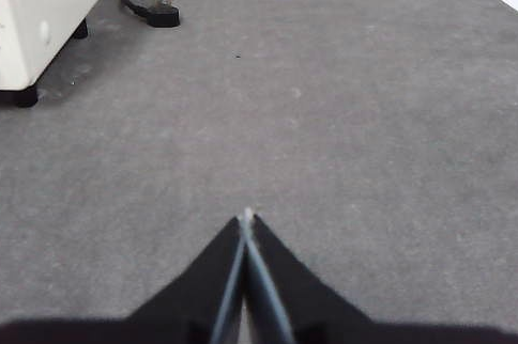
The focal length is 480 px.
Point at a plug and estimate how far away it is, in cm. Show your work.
Pixel: (161, 15)
Endpoints: (147, 9), (178, 9)
Apparent size = 178 − 147 = 31 px
True size ≈ 3.6 cm
Depth = focal length × true size / apparent size = 480 × 3.6 / 31 = 55.7 cm
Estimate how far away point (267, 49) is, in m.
0.516
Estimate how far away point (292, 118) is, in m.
0.401
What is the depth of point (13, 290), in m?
0.249
